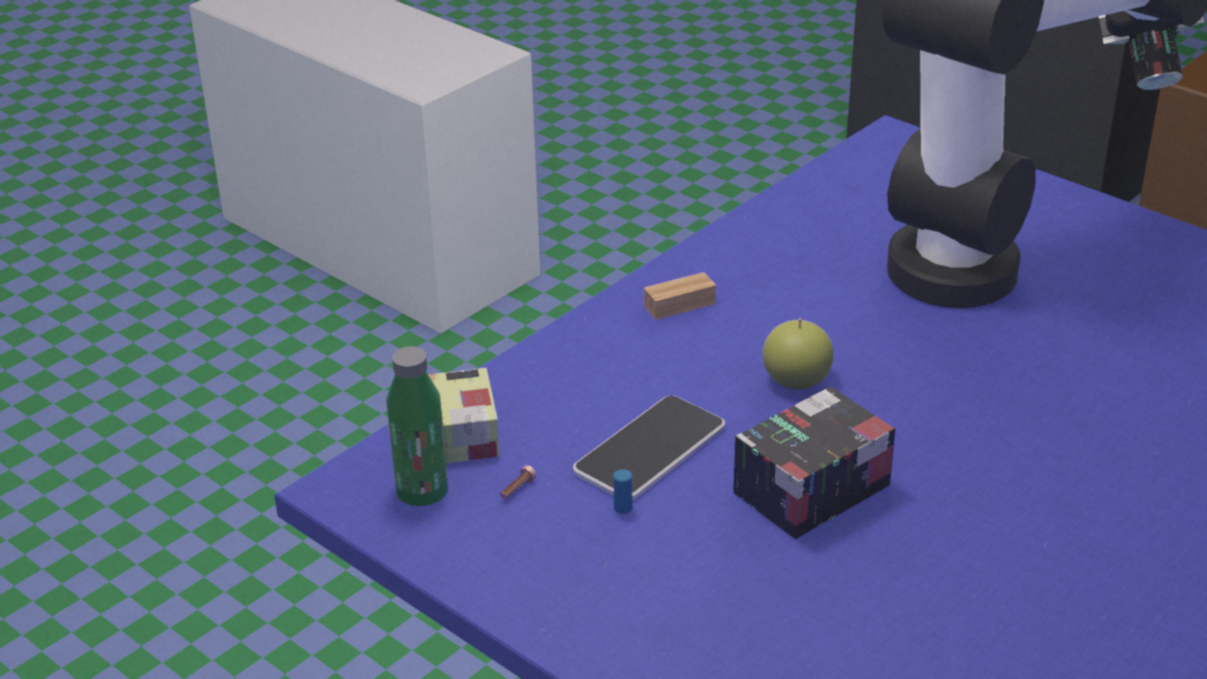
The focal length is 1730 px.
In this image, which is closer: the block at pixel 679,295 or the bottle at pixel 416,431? The bottle
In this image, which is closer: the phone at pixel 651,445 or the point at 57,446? The phone at pixel 651,445
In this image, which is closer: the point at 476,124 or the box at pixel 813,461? The box at pixel 813,461
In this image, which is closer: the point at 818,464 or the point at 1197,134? The point at 818,464
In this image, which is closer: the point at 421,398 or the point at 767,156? The point at 421,398
